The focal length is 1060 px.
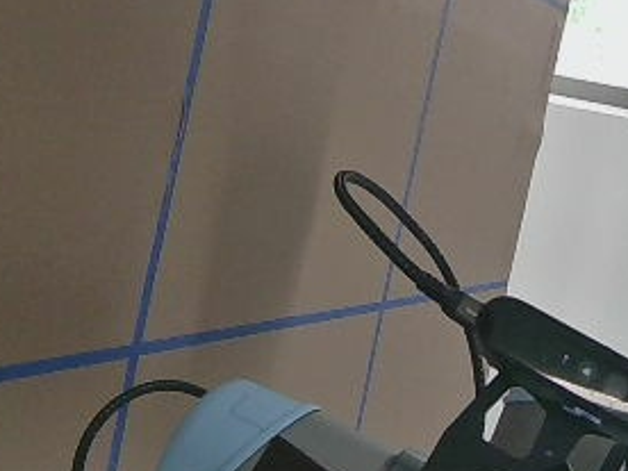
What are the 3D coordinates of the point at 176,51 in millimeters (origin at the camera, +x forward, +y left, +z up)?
(746, 94, 128)

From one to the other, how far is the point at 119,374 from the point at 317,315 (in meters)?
0.235

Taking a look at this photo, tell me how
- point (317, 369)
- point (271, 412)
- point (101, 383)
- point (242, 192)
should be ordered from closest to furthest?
1. point (271, 412)
2. point (101, 383)
3. point (242, 192)
4. point (317, 369)

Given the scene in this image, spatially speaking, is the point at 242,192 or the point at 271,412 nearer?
the point at 271,412

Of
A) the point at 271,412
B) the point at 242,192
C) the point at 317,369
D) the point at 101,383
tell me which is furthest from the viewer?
the point at 317,369

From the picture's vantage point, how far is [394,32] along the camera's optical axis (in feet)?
3.136

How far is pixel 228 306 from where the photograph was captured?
33.65 inches

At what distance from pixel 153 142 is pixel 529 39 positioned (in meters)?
0.595

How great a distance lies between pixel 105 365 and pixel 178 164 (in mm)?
146

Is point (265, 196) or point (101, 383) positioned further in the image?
point (265, 196)

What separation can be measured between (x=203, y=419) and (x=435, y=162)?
0.612 meters

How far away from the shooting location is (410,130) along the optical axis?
1027mm

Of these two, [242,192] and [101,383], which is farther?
[242,192]

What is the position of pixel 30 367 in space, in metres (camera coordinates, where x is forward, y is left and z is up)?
(0.703, 0.175, -0.082)

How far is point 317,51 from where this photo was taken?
87.5cm

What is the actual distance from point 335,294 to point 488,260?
1.057ft

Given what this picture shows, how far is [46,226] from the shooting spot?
0.685 metres

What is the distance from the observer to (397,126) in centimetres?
100.1

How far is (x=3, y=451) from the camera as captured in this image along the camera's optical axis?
2.302ft

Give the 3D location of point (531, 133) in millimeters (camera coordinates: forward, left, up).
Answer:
(1266, -264, 125)

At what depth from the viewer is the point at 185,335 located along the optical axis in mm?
820

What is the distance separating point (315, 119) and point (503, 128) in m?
0.368

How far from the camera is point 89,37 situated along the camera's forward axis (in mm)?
679
